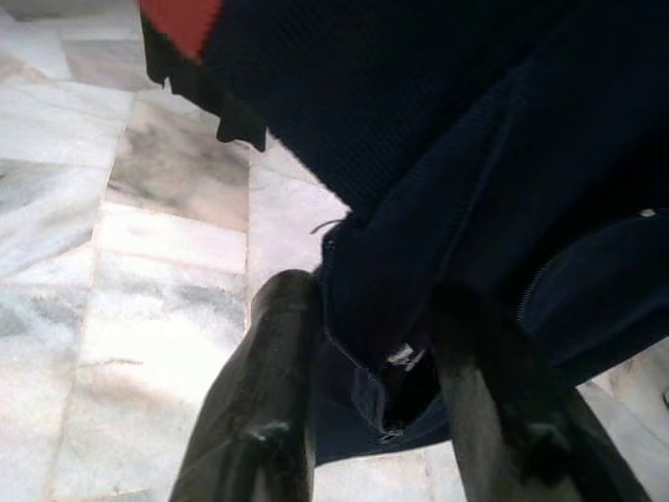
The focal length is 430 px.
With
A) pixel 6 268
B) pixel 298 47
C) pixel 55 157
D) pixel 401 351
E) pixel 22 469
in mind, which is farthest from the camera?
pixel 55 157

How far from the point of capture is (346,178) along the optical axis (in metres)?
0.066

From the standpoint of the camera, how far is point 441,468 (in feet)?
2.501

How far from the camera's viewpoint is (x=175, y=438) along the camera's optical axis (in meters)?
0.668

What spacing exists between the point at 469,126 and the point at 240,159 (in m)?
1.068

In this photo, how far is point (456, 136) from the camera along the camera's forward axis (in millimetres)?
64

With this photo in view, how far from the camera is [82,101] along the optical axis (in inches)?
41.06

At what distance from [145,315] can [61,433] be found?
21.9cm

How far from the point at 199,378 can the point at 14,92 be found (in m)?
0.837

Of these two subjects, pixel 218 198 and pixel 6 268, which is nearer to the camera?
pixel 6 268

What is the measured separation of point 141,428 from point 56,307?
10.41 inches

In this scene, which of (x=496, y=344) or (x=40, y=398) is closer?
(x=496, y=344)

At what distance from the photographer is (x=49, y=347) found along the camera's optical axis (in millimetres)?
694

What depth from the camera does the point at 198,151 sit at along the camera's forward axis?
3.449 feet

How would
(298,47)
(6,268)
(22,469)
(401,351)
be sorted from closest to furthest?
(298,47) < (401,351) < (22,469) < (6,268)

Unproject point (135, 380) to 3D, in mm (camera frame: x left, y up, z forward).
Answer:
(340, -216, 702)

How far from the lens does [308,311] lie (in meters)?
0.080

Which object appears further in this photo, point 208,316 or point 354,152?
point 208,316

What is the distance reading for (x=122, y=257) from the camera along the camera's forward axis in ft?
2.711

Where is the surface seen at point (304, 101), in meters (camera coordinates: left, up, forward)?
(0.005, 0.021, 0.062)

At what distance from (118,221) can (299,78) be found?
3.046 ft

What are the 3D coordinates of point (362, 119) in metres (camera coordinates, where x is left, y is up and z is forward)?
(-0.003, 0.019, 0.063)

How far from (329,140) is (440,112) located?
0.055ft
